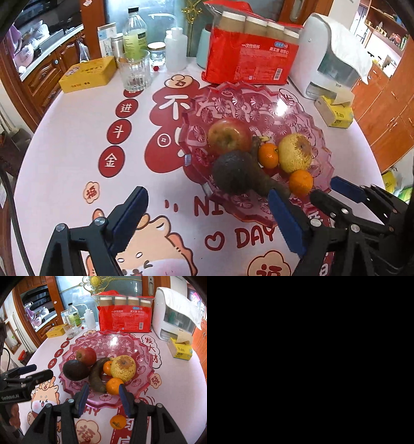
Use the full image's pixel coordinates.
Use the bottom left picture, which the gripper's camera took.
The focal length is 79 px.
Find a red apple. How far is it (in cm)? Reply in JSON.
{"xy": [86, 356], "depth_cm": 21.8}
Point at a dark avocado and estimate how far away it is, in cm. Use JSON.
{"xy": [75, 370], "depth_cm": 17.9}
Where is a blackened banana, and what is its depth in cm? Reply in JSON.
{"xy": [96, 375], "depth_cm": 21.1}
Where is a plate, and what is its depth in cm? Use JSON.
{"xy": [145, 387], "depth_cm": 14.6}
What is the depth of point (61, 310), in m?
0.47
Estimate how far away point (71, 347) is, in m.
0.26
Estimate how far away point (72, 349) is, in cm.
25.8
